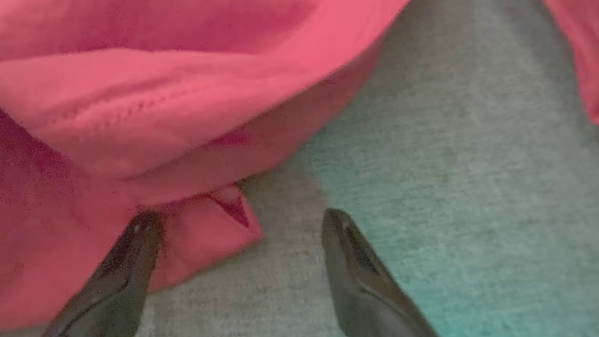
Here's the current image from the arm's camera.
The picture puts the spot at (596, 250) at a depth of 10.3 cm.
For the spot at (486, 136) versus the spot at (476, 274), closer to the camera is the spot at (476, 274).
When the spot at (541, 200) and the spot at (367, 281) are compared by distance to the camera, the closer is the spot at (367, 281).
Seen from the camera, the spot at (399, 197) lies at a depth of 11.3 cm.
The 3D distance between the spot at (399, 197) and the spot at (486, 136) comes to 3.3 cm.
